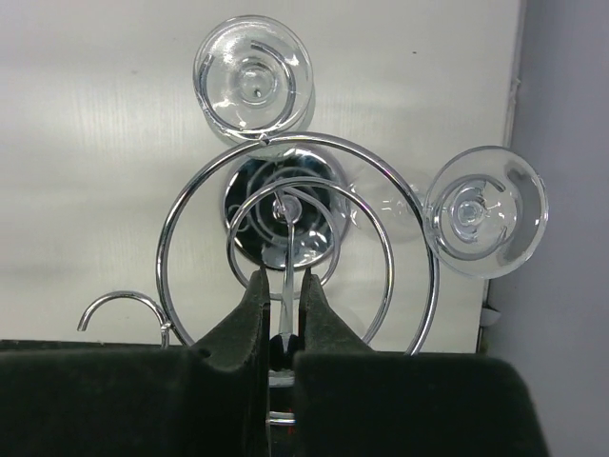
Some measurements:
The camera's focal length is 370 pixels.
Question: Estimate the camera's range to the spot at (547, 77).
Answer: Approximately 38.0 cm

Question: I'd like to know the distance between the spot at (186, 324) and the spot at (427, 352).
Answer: Approximately 30.1 cm

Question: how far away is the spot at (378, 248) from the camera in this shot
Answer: Approximately 43.8 cm

